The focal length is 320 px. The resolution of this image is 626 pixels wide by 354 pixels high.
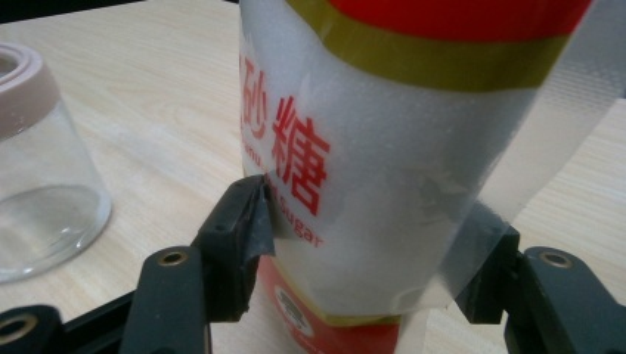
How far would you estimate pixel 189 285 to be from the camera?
5.8cm

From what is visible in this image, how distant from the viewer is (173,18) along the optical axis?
0.517m

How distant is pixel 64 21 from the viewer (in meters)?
0.473

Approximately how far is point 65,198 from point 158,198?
0.187ft

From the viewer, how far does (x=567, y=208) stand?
0.224 meters

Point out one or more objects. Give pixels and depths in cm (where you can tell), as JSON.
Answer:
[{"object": "sugar bag", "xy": [384, 148]}, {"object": "jar", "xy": [37, 170], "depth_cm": 14.0}]

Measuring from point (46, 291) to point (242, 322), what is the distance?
0.326 ft

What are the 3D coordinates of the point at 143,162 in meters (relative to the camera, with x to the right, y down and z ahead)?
(-0.125, -0.010, 0.237)

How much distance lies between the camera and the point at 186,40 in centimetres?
44.3

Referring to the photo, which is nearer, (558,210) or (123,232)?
(123,232)

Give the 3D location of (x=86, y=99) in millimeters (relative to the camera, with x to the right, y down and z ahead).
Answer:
(-218, -75, 307)

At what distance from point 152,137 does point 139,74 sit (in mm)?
136

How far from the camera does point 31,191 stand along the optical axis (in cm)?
14.1

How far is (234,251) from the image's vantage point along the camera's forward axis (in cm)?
6.9

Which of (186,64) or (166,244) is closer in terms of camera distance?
(166,244)

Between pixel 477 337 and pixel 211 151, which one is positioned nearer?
pixel 477 337

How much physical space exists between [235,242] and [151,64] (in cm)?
38.3

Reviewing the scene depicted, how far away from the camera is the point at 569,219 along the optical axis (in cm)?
21.7
